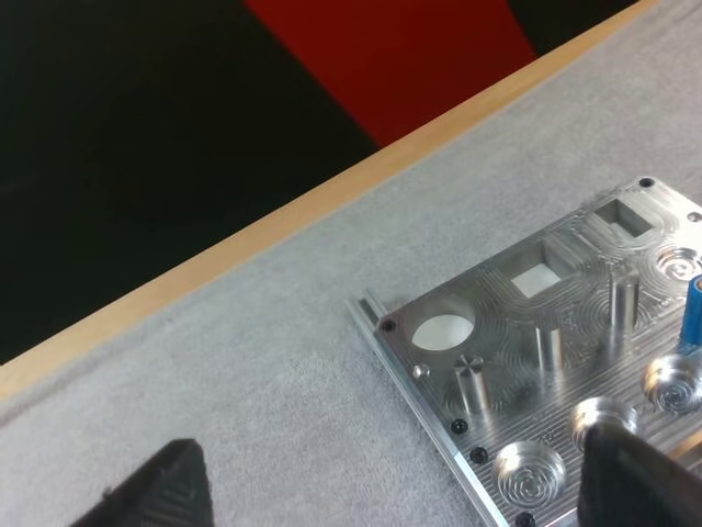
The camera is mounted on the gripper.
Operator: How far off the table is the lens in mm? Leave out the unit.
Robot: 424
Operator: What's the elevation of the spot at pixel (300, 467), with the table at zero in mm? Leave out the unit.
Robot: 0
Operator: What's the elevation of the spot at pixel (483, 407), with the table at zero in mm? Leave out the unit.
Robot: 61
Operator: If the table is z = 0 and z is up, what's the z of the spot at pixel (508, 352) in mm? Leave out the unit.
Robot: 57
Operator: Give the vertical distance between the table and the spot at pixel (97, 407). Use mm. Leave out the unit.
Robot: 0
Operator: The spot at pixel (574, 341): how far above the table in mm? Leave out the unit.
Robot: 56
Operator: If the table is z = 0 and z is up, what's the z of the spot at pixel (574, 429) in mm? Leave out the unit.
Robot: 55
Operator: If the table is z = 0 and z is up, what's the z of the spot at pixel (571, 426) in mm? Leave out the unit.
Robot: 55
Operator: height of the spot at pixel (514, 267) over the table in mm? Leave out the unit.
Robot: 50
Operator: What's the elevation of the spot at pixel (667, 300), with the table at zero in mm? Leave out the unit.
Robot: 56
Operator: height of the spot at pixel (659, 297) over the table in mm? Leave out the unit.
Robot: 57
